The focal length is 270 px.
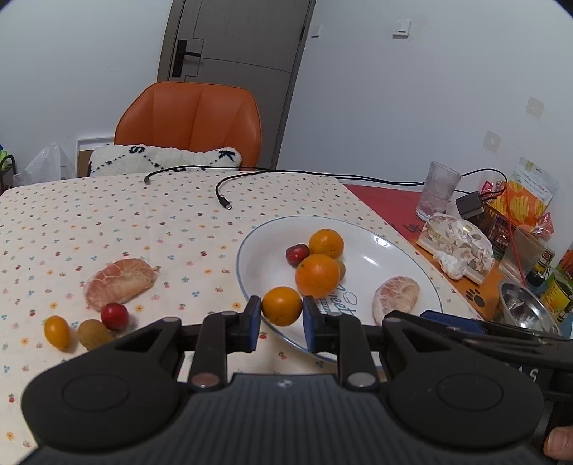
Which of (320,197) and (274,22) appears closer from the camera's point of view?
(320,197)

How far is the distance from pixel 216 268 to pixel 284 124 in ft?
5.517

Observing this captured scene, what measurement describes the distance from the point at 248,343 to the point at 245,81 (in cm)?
171.6

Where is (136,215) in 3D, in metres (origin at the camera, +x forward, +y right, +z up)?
(0.317, -0.198, 0.033)

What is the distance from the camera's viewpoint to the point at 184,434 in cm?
4.0

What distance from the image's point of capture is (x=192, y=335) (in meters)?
0.097

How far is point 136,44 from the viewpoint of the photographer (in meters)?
1.034

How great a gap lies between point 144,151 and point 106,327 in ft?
2.147

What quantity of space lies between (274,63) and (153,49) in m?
0.772

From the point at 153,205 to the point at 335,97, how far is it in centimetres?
124.6

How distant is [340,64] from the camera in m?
1.177

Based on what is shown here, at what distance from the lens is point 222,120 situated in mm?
763

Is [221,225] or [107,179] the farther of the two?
[107,179]

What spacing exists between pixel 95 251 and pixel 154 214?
0.104 m

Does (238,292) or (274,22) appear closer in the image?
(238,292)

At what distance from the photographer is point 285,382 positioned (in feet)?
0.196

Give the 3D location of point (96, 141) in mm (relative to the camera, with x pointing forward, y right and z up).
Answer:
(1231, -1133, 592)

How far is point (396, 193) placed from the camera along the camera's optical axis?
64.1 centimetres

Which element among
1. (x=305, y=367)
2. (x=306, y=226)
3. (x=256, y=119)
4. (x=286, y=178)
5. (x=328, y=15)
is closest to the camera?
(x=305, y=367)

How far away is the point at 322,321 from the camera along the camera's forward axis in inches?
4.54

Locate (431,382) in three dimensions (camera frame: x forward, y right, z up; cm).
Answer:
(5.2, 3.6, -3.5)

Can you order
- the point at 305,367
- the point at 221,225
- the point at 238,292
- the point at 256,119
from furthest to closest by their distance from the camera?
the point at 256,119
the point at 221,225
the point at 238,292
the point at 305,367

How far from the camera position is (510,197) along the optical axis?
1.733 ft
